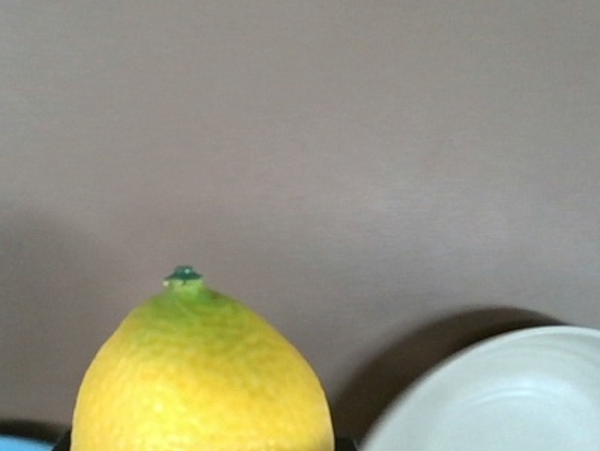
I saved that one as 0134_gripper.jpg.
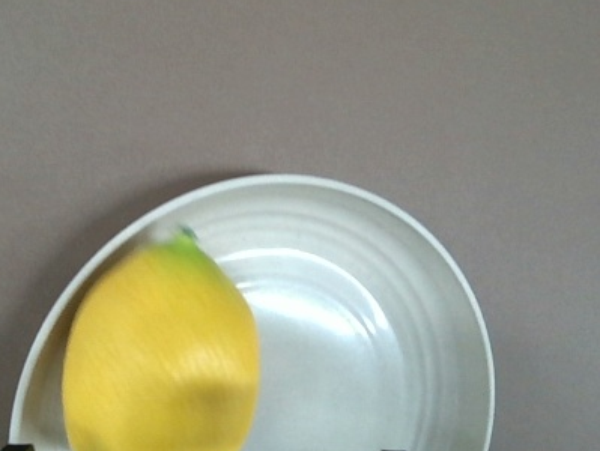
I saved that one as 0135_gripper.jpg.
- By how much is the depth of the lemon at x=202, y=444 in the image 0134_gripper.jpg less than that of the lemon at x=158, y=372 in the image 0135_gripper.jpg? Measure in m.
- 0.055 meters
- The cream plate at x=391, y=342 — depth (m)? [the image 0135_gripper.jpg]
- 0.253 meters
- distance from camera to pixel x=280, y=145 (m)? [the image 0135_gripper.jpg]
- 0.243 meters
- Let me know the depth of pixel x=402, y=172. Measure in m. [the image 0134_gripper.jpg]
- 0.268 meters
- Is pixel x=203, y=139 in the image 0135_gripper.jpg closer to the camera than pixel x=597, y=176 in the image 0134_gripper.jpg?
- yes
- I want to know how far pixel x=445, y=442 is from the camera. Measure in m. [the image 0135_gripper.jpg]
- 0.255 meters
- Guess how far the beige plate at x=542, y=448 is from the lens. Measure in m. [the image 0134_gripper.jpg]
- 0.292 meters
